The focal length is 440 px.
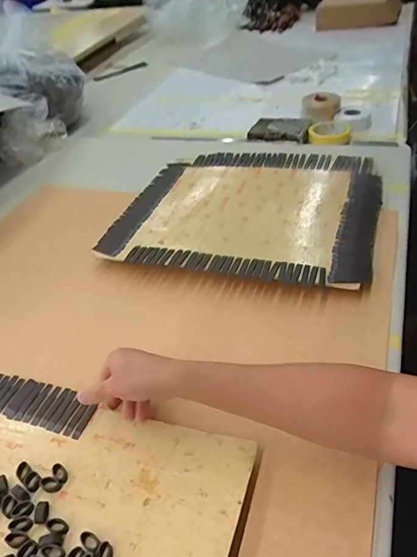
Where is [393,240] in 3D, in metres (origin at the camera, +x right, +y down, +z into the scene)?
(0.318, -0.063, 0.759)

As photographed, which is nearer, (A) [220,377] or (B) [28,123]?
(A) [220,377]

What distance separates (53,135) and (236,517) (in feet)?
3.677

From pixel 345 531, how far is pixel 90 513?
0.254m

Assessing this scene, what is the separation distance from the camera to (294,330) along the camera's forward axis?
1.979ft

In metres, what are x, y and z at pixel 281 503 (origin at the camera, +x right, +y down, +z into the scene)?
(0.076, 0.230, 0.427)

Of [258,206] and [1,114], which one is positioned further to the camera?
[1,114]

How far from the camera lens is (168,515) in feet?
1.370

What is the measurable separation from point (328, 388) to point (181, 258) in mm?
410

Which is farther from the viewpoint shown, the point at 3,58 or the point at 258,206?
the point at 3,58

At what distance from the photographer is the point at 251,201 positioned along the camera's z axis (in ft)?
2.780

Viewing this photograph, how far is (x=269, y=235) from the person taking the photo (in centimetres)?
77.4

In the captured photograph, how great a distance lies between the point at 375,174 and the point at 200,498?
0.747m

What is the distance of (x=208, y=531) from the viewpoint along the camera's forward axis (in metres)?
0.397

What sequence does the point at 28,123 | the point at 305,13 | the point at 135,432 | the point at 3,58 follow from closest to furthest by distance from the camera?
1. the point at 135,432
2. the point at 28,123
3. the point at 3,58
4. the point at 305,13

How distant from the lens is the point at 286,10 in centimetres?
222.0

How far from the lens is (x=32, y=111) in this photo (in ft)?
3.873

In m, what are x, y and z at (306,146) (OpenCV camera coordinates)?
(0.231, -0.305, 1.056)

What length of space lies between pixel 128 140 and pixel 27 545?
3.570 ft

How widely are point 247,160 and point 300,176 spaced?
152mm

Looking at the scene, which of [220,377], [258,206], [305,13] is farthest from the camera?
[305,13]

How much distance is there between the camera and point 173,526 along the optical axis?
1.336ft

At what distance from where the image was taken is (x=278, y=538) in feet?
1.307
